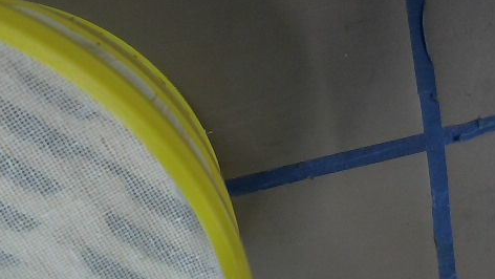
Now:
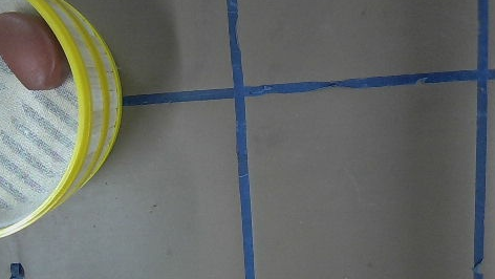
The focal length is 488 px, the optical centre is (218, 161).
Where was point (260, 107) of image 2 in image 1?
[473, 159]
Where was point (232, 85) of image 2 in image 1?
[420, 129]
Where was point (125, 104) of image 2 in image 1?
[232, 193]
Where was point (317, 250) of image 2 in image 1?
out of view
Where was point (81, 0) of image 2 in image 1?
[118, 15]
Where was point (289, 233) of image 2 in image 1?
out of view
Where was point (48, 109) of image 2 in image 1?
out of view
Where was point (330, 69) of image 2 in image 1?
out of view
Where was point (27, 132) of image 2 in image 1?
out of view
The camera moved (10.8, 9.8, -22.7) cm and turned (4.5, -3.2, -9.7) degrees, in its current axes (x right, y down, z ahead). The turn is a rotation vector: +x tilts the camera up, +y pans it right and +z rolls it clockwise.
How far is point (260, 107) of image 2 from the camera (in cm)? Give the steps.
Match in image 1: (473, 159)
Lens distortion: small
Without the rotation = (473, 159) rotated by (-4.5, 3.2, 9.7) degrees = (504, 245)
Parallax in x = 504 - 260 = 244 px
Pixels from centre = 504 - 218 = 286 px
Depth = (focal length · move right - pixels from centre · move ahead) / parallax = (488 · 10.8 - 286 · (-22.7)) / 244 = (5270.4 - (-6492.2)) / 244 = 11762.6 / 244 = 48.2 cm
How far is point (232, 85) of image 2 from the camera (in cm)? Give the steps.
Match in image 1: (420, 129)
Lens distortion: small
Without the rotation = (420, 129) rotated by (-4.5, 3.2, 9.7) degrees = (452, 205)
Parallax in x = 452 - 232 = 220 px
Pixels from centre = 452 - 218 = 234 px
Depth = (focal length · move right - pixels from centre · move ahead) / parallax = (488 · 10.8 - 234 · (-22.7)) / 220 = (5270.4 - (-5311.8)) / 220 = 10582.2 / 220 = 48.1 cm
